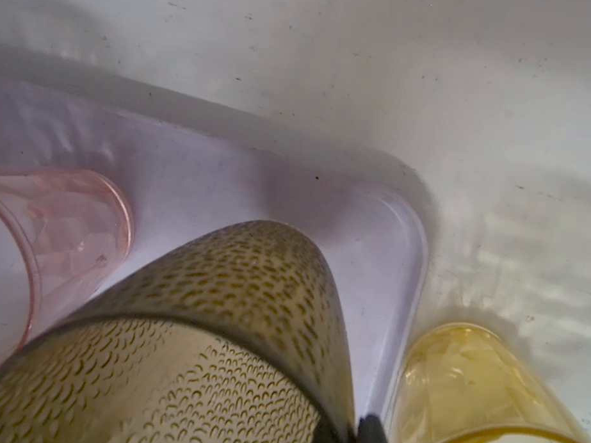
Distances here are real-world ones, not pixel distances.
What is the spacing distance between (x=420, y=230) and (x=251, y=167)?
0.283 feet

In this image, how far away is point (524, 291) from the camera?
0.205 meters

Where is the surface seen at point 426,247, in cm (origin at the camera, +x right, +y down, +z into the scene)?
(6.3, 1.1, 19.9)

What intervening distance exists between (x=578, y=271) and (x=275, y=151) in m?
0.158

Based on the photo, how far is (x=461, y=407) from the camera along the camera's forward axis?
14.7 centimetres

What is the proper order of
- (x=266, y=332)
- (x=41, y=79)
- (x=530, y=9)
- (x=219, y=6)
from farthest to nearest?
(x=41, y=79)
(x=219, y=6)
(x=530, y=9)
(x=266, y=332)

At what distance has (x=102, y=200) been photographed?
0.212m

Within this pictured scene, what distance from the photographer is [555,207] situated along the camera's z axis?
0.193 metres

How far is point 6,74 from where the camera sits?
0.751ft

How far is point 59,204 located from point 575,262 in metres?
0.231

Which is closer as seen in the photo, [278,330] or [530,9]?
[278,330]

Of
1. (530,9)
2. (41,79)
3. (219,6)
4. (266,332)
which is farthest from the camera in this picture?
(41,79)

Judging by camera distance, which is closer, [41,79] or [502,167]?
[502,167]

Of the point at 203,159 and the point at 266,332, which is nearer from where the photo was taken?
the point at 266,332

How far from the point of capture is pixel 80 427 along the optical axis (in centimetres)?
11.8

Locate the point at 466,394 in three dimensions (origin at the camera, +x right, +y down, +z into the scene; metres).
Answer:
(0.062, 0.057, 0.153)

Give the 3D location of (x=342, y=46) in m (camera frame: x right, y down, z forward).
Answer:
(0.023, -0.077, 0.196)

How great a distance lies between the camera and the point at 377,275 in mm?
215

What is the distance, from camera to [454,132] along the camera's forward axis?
0.638 ft

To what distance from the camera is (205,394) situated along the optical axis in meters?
0.158

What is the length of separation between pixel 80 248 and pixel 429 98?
16.1 centimetres

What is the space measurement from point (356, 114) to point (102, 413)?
14.6 cm

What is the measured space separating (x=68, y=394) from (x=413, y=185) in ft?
0.501
